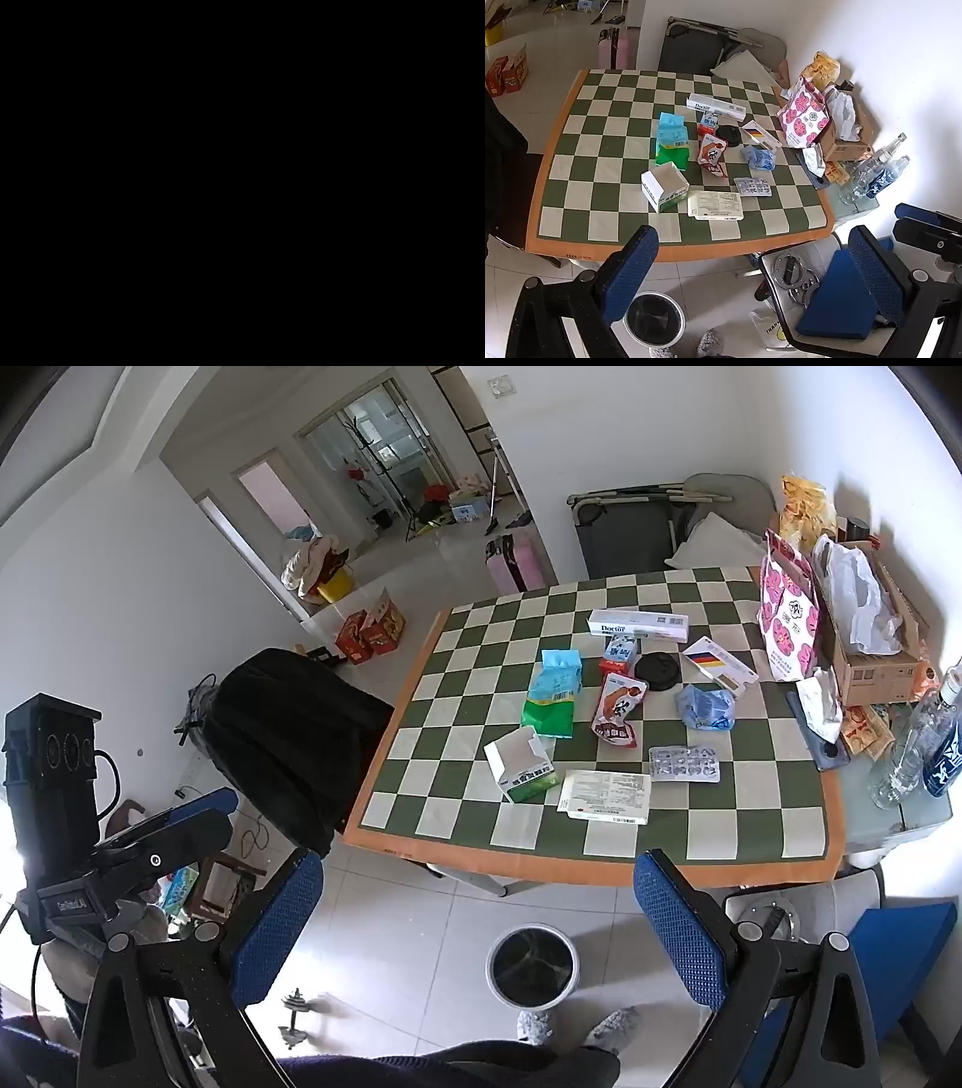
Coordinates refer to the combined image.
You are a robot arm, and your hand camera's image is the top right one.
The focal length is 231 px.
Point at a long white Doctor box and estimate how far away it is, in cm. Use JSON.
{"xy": [716, 107], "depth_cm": 77.4}
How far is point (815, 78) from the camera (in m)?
0.916
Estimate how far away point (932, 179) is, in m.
0.643
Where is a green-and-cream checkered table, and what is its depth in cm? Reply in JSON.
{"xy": [608, 144], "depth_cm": 55.6}
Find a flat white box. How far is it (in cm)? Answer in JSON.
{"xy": [716, 205], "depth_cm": 57.1}
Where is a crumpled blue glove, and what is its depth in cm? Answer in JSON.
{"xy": [759, 157], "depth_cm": 72.2}
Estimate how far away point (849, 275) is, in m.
0.776
